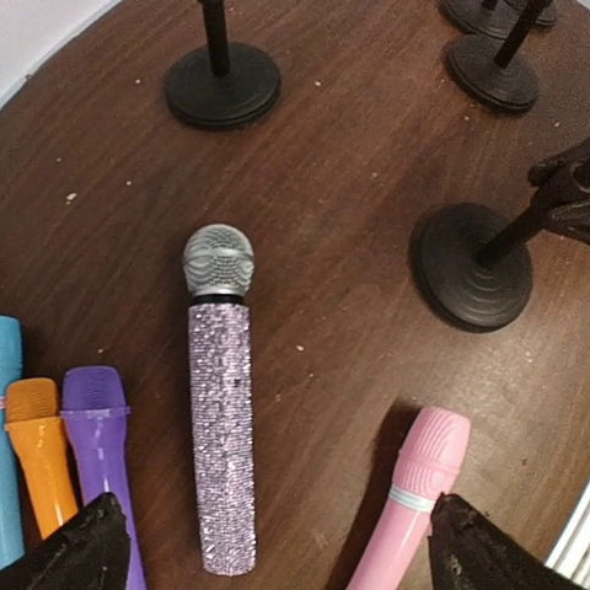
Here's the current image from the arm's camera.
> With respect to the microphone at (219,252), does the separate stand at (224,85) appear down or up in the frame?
Up.
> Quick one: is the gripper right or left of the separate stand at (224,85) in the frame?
Right.
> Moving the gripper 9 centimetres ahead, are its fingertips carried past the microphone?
Nope.
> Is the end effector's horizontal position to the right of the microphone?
Yep.
